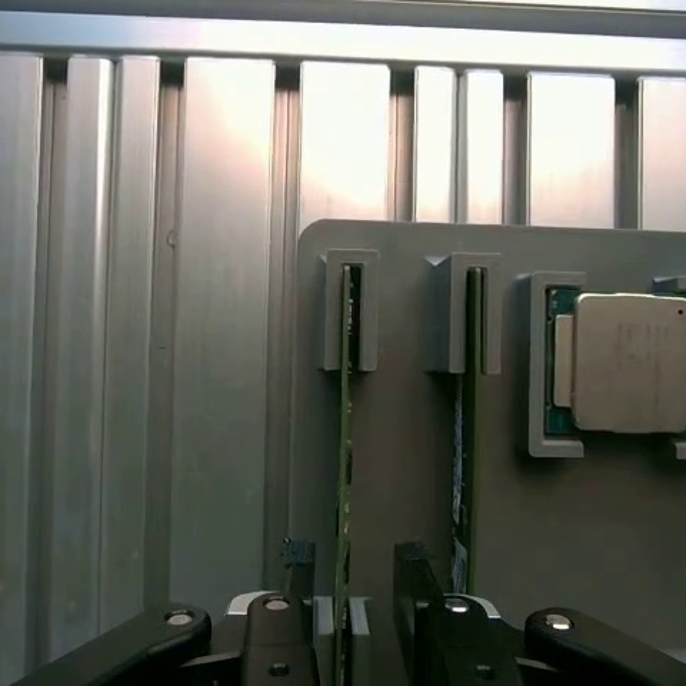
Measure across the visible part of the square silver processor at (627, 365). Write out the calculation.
Physical size ≈ 4.2 cm
Edge pixels: (627, 295), (627, 432)
Apparent size = 432 - 295 = 137 px
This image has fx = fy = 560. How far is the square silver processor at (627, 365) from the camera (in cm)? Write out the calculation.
Depth = focal length * physical size / apparent size = 560 * 4.2 / 137 = 17.2 cm
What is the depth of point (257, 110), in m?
0.19
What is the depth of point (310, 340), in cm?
18.8
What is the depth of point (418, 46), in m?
0.20
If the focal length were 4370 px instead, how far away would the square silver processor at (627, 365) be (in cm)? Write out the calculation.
Depth = focal length * physical size / apparent size = 4370 * 4.2 / 137 = 134.0 cm
